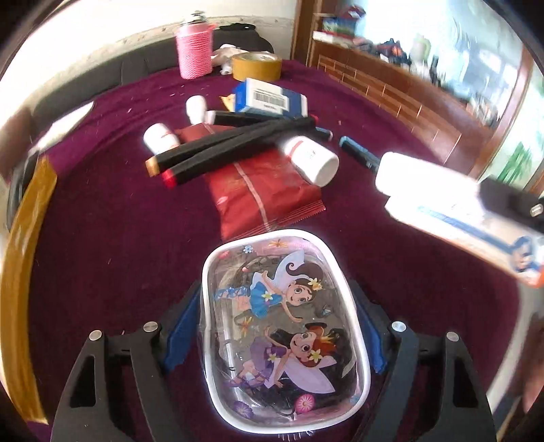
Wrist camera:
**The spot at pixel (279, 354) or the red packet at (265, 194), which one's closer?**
the spot at pixel (279, 354)

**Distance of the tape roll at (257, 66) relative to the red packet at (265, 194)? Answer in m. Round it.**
0.36 m

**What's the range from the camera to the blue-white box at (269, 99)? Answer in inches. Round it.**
7 in

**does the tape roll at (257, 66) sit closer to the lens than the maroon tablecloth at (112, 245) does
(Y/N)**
N

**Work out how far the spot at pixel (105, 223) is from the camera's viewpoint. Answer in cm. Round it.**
15 cm

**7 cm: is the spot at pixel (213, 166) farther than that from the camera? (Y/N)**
Y

